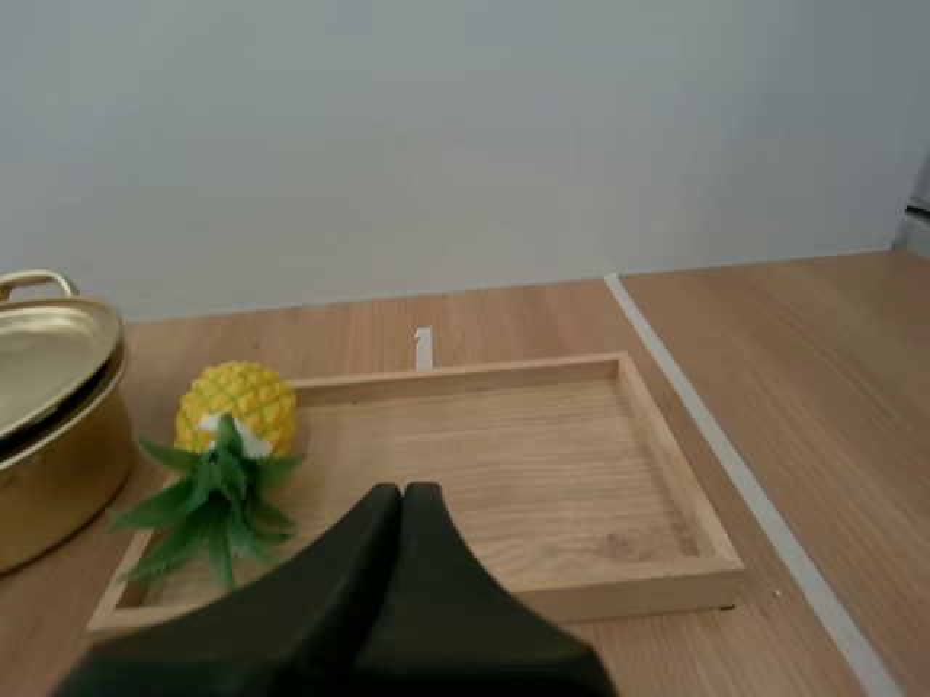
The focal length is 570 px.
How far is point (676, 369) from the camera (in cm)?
37.0
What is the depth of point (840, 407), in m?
0.329
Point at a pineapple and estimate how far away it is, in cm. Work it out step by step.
Pixel: (237, 411)
Edges: (179, 403), (295, 411)
Span in pixels = sqrt((295 - 179)^2 + (411 - 403)^2) = 116 px
Real span ≈ 5.6 cm
Depth = focal length * real span / span in pixels = 570 * 5.6 / 116 = 27.5 cm
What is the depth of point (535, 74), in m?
0.398
